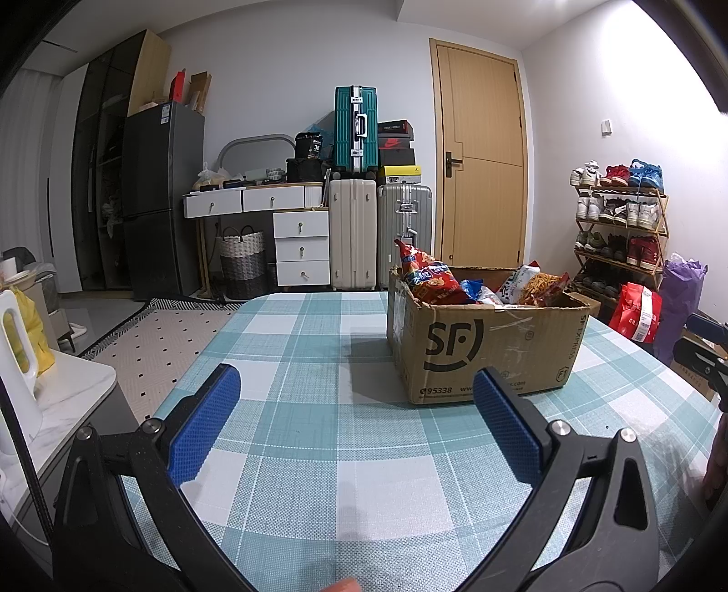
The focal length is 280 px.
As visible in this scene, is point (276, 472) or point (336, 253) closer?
point (276, 472)

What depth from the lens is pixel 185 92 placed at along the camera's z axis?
5.072 ft

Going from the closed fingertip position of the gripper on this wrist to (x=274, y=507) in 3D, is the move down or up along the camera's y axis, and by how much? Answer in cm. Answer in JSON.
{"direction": "down", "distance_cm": 11.6}

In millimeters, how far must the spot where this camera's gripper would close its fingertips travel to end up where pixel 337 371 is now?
193

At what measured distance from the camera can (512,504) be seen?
0.131m

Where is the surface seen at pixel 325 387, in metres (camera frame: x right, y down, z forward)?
(-0.034, 0.106, 0.285)

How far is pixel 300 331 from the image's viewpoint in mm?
412

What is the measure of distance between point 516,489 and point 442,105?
2.472 metres

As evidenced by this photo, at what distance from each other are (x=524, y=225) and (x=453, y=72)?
1.530 meters

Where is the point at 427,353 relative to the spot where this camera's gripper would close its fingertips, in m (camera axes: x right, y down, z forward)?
(0.060, 0.021, 0.098)

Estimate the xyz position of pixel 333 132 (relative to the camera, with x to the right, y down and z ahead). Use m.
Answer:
(-0.155, -1.025, 1.657)

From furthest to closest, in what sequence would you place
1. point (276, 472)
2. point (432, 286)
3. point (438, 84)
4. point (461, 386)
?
point (438, 84) → point (432, 286) → point (461, 386) → point (276, 472)

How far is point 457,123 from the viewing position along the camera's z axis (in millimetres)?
1936

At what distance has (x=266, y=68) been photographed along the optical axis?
164.4 centimetres

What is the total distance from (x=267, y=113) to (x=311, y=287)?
1384 mm

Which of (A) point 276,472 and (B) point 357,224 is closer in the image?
(A) point 276,472

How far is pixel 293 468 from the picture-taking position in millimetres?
178

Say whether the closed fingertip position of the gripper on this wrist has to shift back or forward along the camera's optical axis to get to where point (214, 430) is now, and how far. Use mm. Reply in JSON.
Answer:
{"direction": "back", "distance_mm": 56}

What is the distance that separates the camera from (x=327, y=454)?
19.6 centimetres

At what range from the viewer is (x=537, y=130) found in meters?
1.865

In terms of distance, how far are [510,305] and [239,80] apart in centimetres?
244.7

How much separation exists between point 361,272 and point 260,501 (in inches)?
65.43

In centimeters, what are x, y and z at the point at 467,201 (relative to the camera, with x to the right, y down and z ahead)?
(92.9, -71.9, 213.5)

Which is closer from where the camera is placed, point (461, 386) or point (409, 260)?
point (461, 386)

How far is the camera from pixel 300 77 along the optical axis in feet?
5.591

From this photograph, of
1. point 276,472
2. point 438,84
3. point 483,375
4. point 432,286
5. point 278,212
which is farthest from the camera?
point 438,84

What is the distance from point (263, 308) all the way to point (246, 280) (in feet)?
4.472
